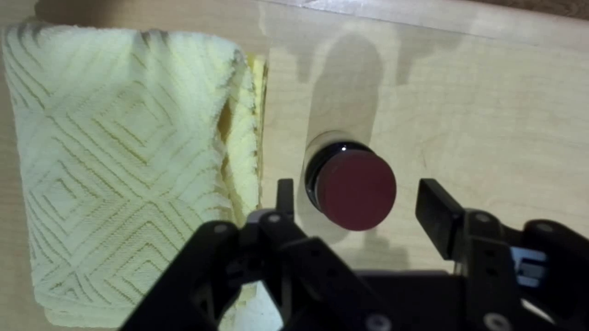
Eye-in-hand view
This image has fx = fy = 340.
1. Would the round dark red lid make it through a 3.2 inches-wide passage? (Y/N)
Y
2. How far are the yellow cloth near (138, 102) and the round dark red lid near (356, 184) from each other?
~5.4 inches
3. From where this photo was taken, how far away is the yellow cloth?
~7.9 inches
